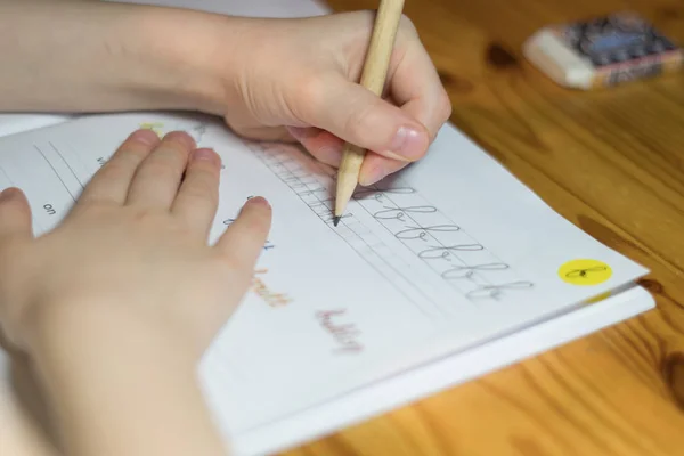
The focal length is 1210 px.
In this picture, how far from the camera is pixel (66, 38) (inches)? 11.7 inches
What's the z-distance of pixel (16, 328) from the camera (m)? 0.231 meters
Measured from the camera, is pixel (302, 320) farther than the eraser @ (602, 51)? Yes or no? no
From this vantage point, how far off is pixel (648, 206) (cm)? 28.4 centimeters
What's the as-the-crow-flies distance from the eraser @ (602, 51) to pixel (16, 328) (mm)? 177 millimeters
